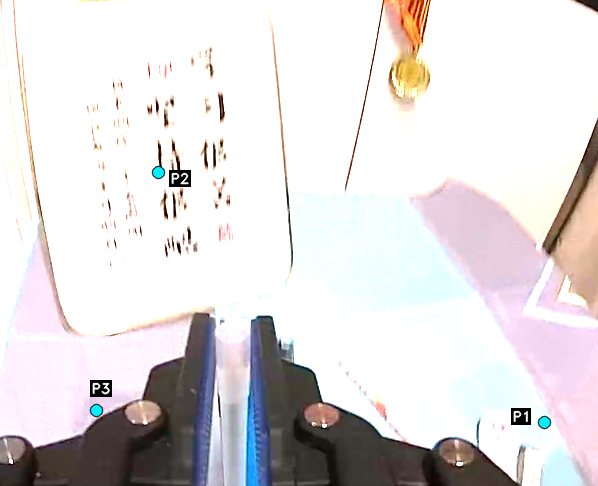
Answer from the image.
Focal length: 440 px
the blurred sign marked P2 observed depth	29.7 cm
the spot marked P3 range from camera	25.1 cm
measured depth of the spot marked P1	30.0 cm
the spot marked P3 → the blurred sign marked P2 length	17.2 cm
